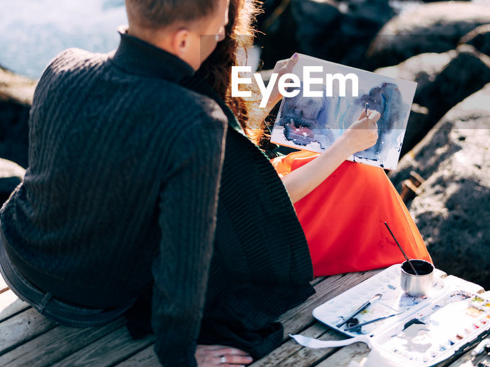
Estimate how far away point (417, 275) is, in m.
2.648
